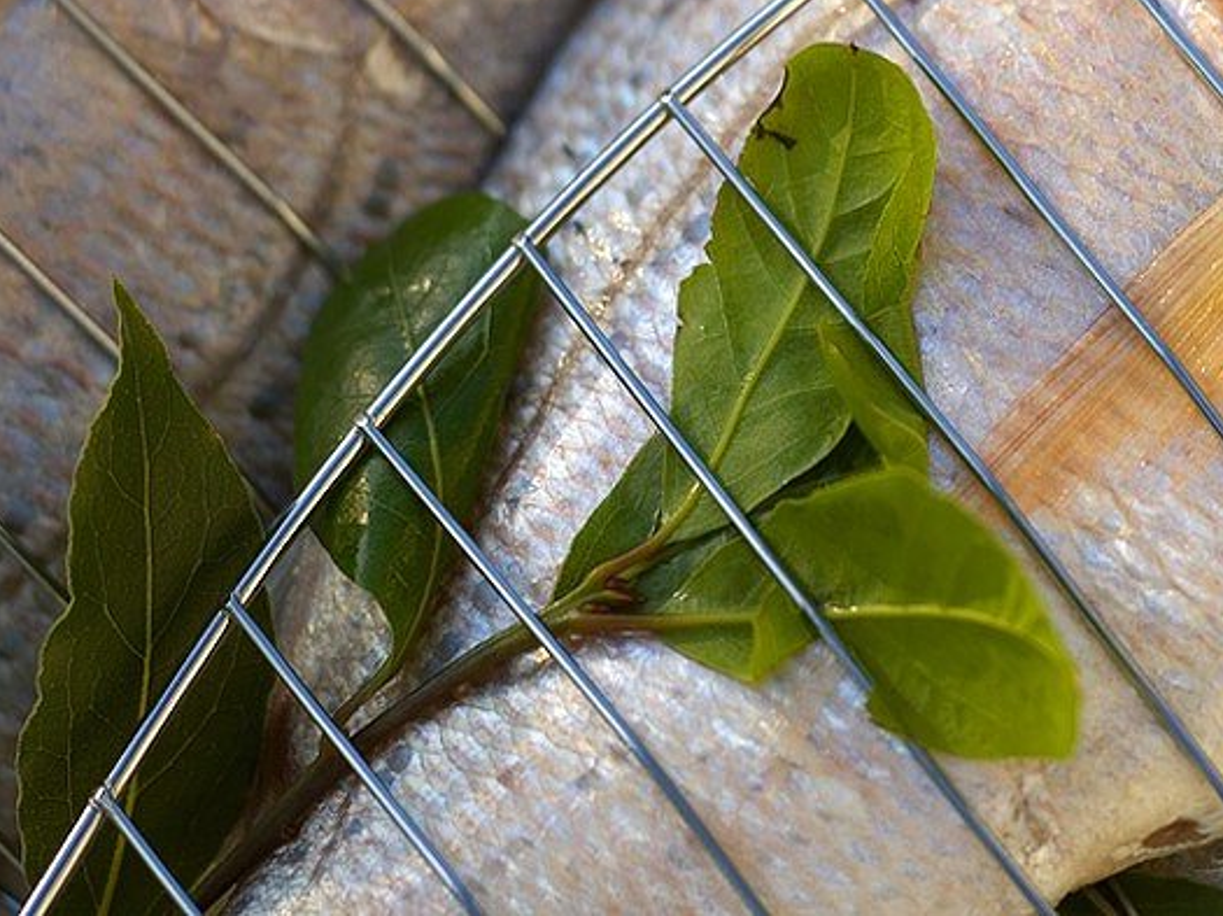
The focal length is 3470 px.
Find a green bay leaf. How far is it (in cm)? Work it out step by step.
Pixel: (779, 318)
Edge pixels: (569, 588), (895, 71)
Size in the image = sqrt((895 - 569)**2 + (588 - 71)**2) = 611 px
Physical size ~ 5.8 cm
Distance = focal length * physical size / size in the image = 3470 * 5.8 / 611 = 32.9 cm
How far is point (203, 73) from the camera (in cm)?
38.9
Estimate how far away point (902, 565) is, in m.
0.311
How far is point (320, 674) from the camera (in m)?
0.354
